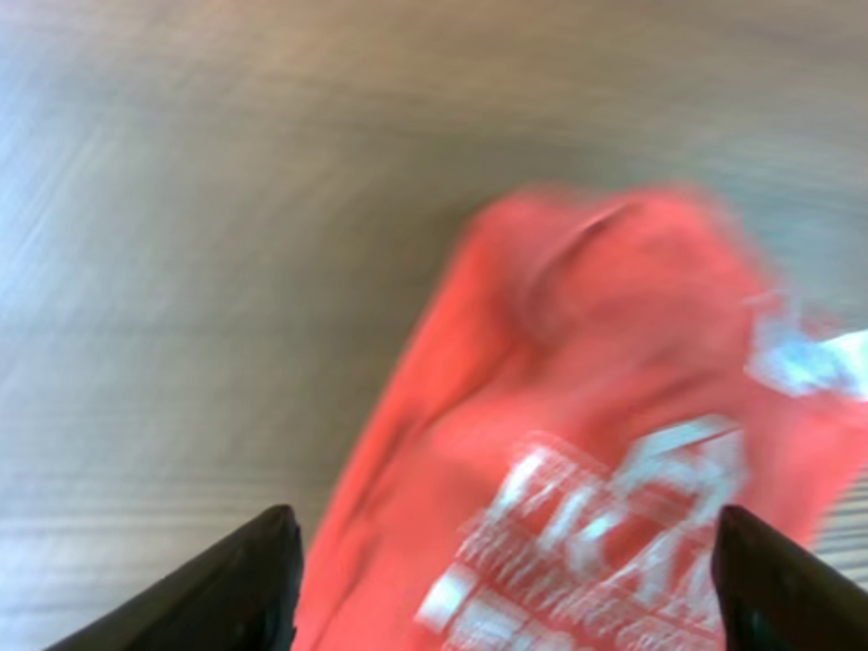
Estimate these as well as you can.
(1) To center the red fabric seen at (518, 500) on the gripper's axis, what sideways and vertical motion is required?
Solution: 0.2 cm right / 6.2 cm down
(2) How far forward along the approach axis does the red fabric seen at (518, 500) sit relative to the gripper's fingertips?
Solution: 7.6 cm
